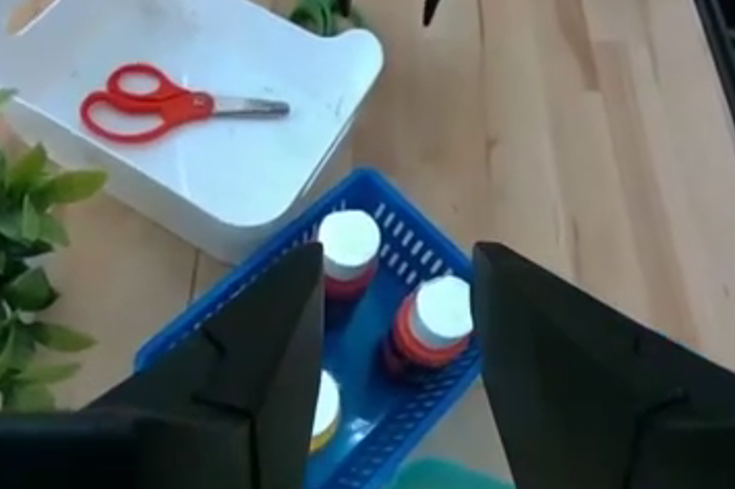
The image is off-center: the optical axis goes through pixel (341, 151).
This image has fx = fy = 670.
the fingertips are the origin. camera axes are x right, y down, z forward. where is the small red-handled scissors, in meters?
(-0.107, -0.048, 0.299)

